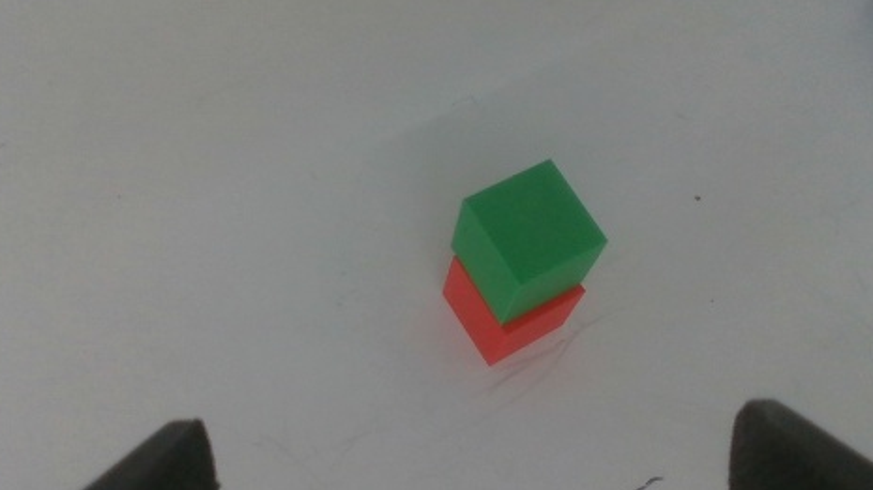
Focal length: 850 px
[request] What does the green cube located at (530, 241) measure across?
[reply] 6.5 centimeters
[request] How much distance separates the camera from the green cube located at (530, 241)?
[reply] 37.9 centimeters
